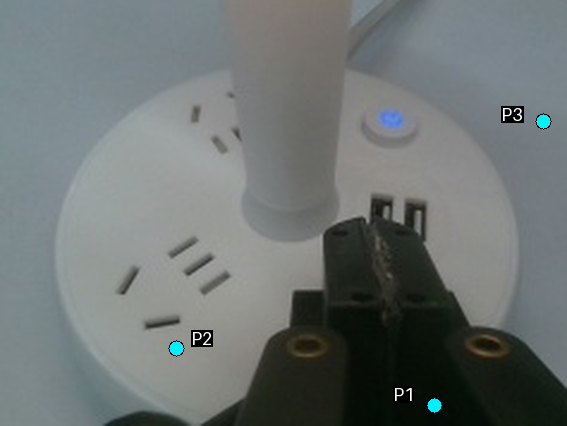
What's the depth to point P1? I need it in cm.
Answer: The distance between the lens and point P1 is 6.9 centimeters.
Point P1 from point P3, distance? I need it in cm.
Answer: Between point P1 and point P3, the distance is 16.2 centimeters.
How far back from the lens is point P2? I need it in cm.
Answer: The distance from the camera to point P2 comes out to 11.0 centimeters.
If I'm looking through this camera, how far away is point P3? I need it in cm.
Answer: Point P3 sits 19.5 centimeters from the camera.
